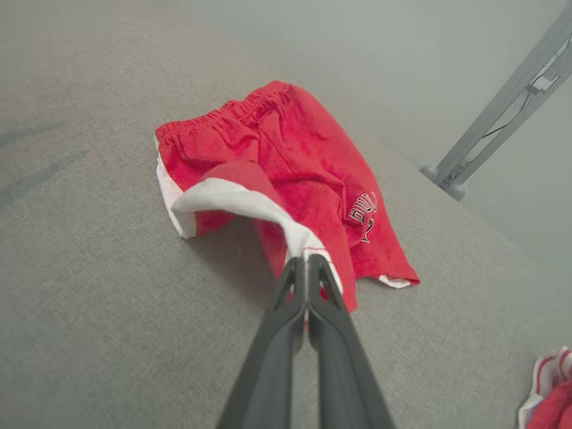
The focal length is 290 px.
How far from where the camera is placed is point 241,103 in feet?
1.051

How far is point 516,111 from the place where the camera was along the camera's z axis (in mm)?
521

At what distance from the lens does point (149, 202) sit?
0.261 m

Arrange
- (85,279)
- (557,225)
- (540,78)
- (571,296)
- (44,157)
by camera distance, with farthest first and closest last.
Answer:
1. (557,225)
2. (540,78)
3. (571,296)
4. (44,157)
5. (85,279)

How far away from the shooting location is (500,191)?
1.984ft

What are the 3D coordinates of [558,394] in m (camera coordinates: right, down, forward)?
(0.226, 0.150, 0.223)

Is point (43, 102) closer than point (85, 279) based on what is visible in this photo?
No

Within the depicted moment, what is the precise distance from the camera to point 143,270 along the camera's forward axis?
0.228m

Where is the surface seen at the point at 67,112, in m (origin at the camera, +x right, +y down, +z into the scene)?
(-0.219, -0.103, 0.300)

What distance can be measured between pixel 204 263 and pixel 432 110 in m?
0.587

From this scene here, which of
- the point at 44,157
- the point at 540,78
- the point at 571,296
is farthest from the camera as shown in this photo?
the point at 540,78

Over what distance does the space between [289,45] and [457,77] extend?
1.345ft

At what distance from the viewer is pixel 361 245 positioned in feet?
0.878

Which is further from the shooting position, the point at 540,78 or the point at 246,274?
the point at 540,78

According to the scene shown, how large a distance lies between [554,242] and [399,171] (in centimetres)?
45.3

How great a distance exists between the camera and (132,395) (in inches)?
7.31

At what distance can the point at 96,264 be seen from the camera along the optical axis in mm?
225

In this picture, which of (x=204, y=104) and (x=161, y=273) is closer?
(x=161, y=273)

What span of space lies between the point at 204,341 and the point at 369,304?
0.137 metres

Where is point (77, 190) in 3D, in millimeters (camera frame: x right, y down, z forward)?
(-177, -20, 254)

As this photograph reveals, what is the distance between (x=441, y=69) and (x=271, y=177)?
49.5 centimetres

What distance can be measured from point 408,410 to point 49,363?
0.803ft

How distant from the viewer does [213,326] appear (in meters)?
0.215
